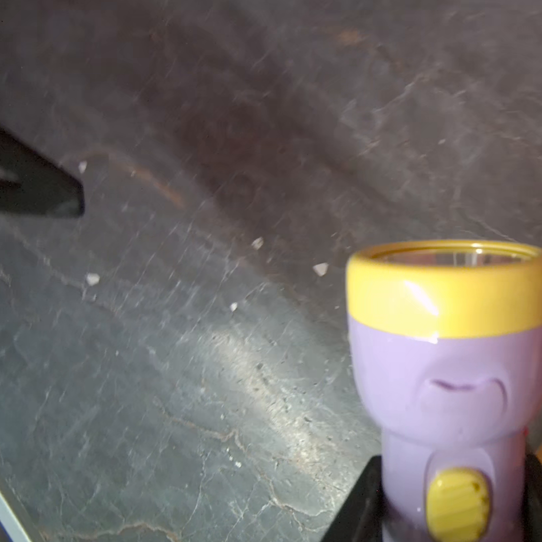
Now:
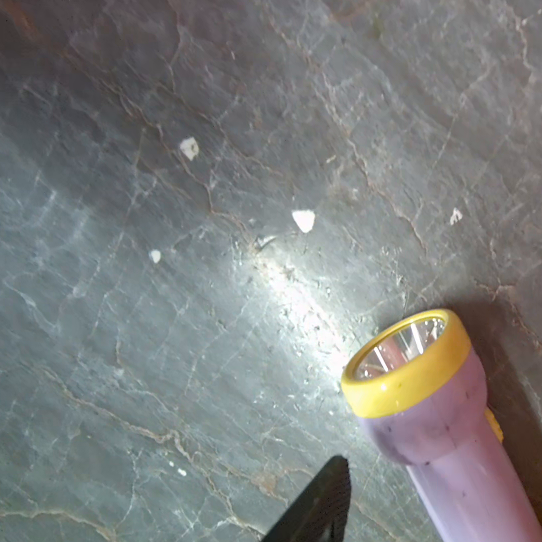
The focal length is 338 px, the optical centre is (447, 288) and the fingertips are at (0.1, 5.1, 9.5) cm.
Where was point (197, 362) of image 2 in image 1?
[254, 372]
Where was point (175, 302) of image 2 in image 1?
[243, 333]
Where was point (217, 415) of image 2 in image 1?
[265, 410]
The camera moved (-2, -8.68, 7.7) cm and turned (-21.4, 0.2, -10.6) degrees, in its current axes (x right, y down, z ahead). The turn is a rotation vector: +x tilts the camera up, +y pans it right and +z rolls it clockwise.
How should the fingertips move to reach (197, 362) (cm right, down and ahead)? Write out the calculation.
Same point in image 1: (254, 372)
Lens distortion: small
Without the rotation = (254, 372) rotated by (21.4, -0.2, 10.6) degrees = (252, 208)
Parallax in y = 208 - 362 = -154 px
Pixels from centre = 208 - 288 = -80 px
Depth = (focal length × move down - pixels from centre × move ahead) / parallax = (338 × (-8.68) - (-80) × 7.7) / (-154) = (-2933.84 - (-616)) / (-154) = -2317.84 / (-154) = 15.1 cm
Right of the camera ≈ -11.2 cm
Down from the camera ≈ 3.1 cm
From the fingertips = (right, down, depth) - fingertips = (-11.2, 3.1, 15.1) - (0.1, 5.1, 9.5) = (-11.3, -2.0, 5.6) cm
If I closed now, would that point be between the fingertips? no
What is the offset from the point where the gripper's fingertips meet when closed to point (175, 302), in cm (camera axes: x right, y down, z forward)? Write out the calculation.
Same point in image 1: (243, 333)
Lens distortion: small
Without the rotation = (243, 333) rotated by (21.4, -0.2, 10.6) degrees = (240, 165)
Parallax in y = 165 - 302 = -137 px
Pixels from centre = 165 - 288 = -123 px
Depth = (focal length × move down - pixels from centre × move ahead) / parallax = (338 × (-8.68) - (-123) × 7.7) / (-137) = (-2933.84 - (-947.1)) / (-137) = -1986.74 / (-137) = 14.5 cm
Right of the camera = (x - centre x) × depth / focal length = (175 - 447) × 14.5 / 338 = -11.7 cm
Down from the camera = (y - centre y) × depth / focal length = (302 - 288) × 14.5 / 338 = 0.6 cm
From the fingertips = (right, down, depth) - fingertips = (-11.7, 0.6, 14.5) - (0.1, 5.1, 9.5) = (-11.8, -4.5, 5.0) cm
If I closed now, would that point be between the fingertips? no
